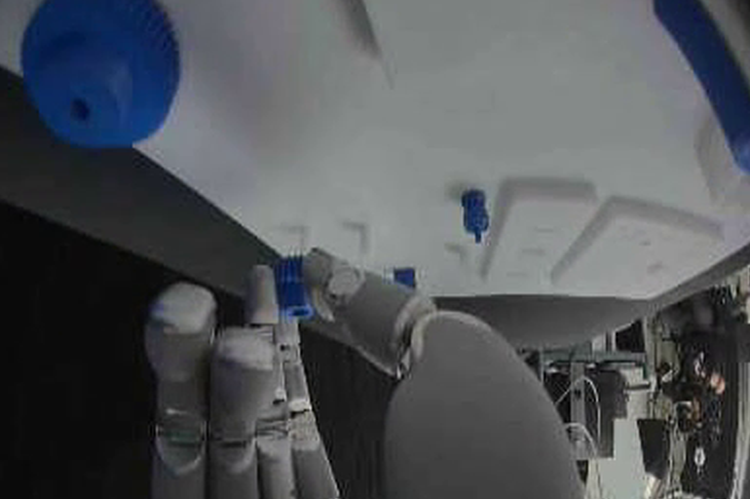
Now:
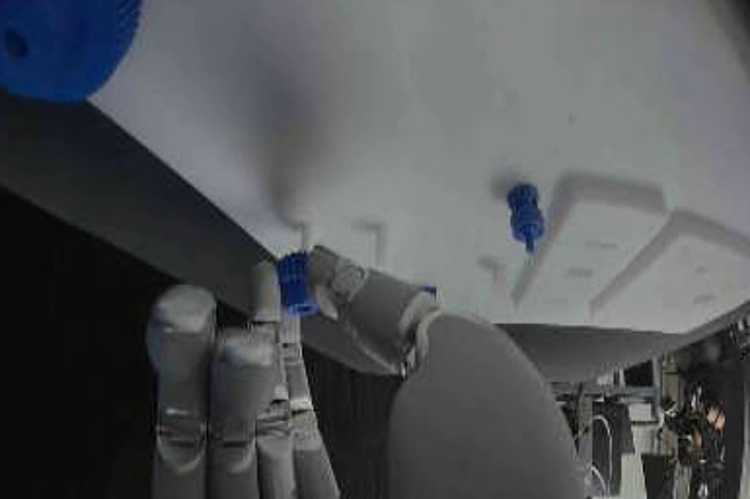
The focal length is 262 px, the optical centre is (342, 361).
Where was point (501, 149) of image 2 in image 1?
[450, 167]
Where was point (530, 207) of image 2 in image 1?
[478, 208]
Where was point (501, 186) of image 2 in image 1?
[455, 192]
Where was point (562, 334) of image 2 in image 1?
[533, 302]
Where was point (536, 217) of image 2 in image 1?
[483, 215]
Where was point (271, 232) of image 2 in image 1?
[270, 231]
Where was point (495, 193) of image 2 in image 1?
[451, 197]
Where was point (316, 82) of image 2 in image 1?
[311, 134]
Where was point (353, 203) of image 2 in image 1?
[341, 211]
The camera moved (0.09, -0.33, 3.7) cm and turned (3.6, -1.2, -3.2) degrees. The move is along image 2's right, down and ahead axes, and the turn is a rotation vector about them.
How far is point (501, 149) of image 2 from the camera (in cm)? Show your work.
Match in image 1: (450, 167)
Lens distortion: too large to triangulate
Estimated depth ≈ 7.2 cm
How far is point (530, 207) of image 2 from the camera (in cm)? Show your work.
Match in image 1: (478, 208)
Lens distortion: too large to triangulate
Estimated depth ≈ 8.2 cm
